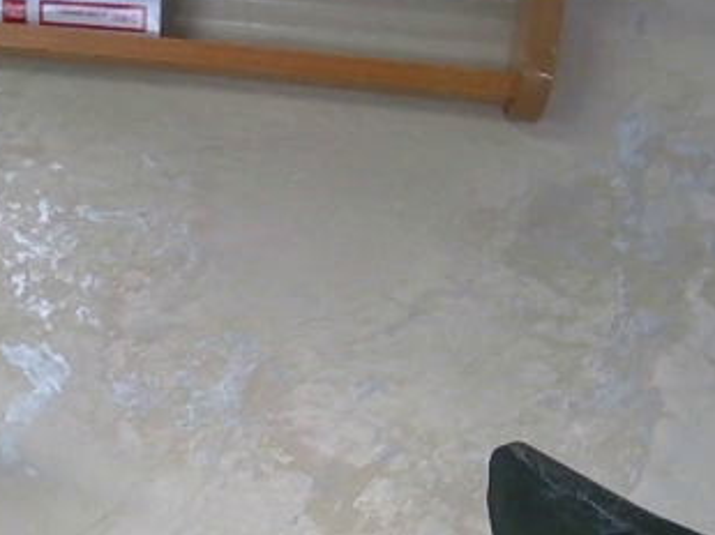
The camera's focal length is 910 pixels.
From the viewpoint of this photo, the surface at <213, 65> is 0.347 meters away.
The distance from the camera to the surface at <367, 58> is 0.347 meters.
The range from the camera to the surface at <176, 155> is 0.369 meters.
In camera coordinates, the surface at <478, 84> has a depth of 0.347 meters.
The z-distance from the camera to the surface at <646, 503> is 0.360 meters.
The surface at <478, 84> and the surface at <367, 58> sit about 0.041 meters from each other.
